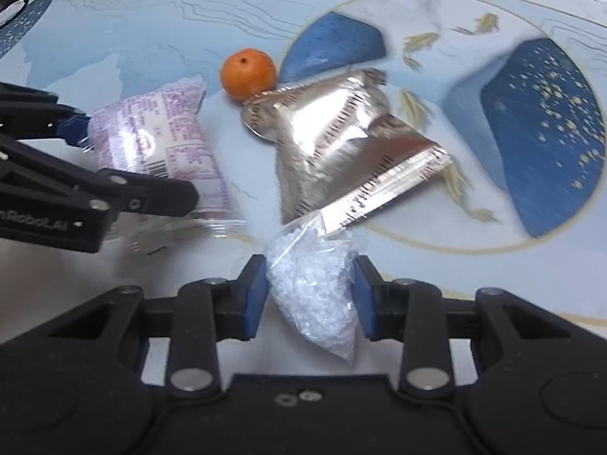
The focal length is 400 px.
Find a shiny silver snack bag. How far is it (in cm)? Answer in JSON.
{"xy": [345, 156], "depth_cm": 20.6}
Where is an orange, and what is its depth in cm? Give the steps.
Pixel: (246, 73)
Edge pixels: (222, 85), (273, 61)
Size in pixels = √((273 − 222)² + (85 − 61)²) = 56 px
Physical size ≈ 3.7 cm
Depth = focal length × physical size ÷ size in pixels = 400 × 3.7 ÷ 56 = 26.4 cm
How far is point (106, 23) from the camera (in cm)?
35.7
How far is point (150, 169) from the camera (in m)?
0.184
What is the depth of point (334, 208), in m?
0.206
